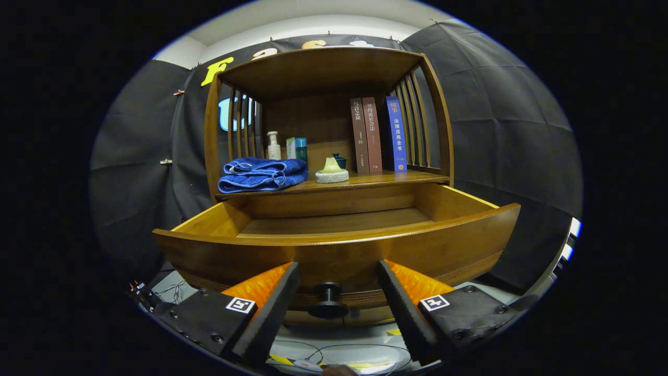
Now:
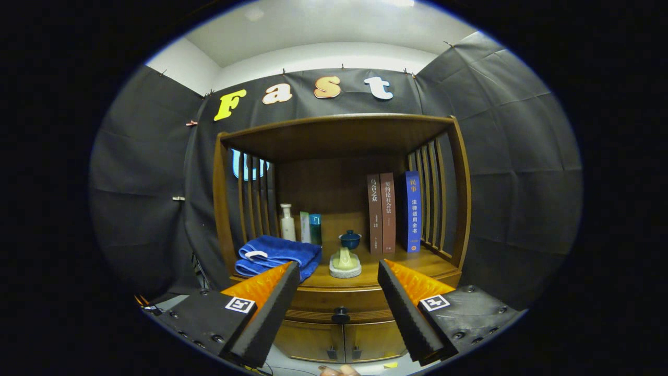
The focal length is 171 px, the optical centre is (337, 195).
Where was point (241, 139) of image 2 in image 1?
[234, 73]
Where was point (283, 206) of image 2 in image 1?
[269, 133]
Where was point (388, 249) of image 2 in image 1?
[375, 168]
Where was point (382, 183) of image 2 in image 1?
[365, 104]
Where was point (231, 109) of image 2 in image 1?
[219, 73]
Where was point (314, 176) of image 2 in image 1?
[300, 112]
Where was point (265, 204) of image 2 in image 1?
[253, 137]
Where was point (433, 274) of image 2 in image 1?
[424, 178]
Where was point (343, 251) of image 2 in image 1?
[329, 159]
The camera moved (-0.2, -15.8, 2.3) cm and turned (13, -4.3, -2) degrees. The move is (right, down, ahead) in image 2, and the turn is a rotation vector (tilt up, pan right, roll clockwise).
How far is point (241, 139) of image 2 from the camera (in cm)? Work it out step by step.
Match in image 1: (234, 73)
Lens distortion: too large to triangulate
Depth ≈ 33.2 cm
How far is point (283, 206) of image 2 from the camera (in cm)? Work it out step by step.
Match in image 1: (269, 133)
Lens distortion: too large to triangulate
Depth ≈ 55.2 cm
